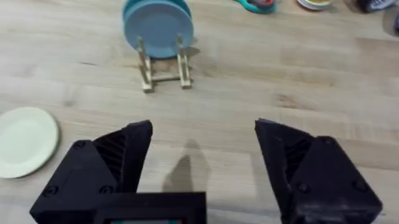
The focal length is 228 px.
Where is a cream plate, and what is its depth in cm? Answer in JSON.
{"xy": [25, 142], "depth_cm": 36.4}
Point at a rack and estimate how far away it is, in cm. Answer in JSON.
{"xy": [163, 70], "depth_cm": 42.6}
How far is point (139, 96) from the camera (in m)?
0.404
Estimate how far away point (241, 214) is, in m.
0.339
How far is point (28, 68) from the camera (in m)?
0.416
